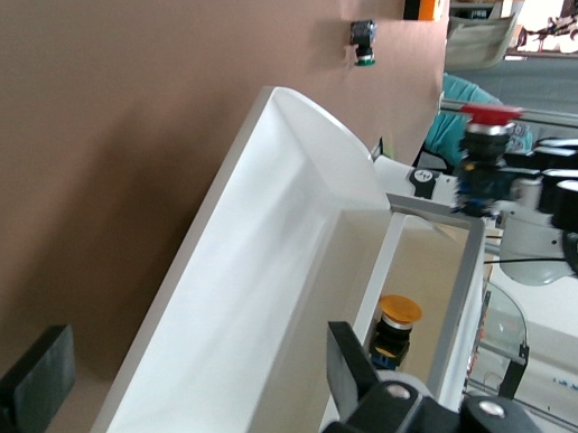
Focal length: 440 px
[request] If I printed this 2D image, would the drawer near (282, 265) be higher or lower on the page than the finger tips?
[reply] higher
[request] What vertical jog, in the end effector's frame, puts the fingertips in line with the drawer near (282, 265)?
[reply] 0.042 meters down
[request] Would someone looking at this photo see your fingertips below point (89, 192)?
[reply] yep
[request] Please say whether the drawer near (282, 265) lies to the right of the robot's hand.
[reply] yep
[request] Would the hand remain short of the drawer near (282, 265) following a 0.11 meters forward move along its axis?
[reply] yep
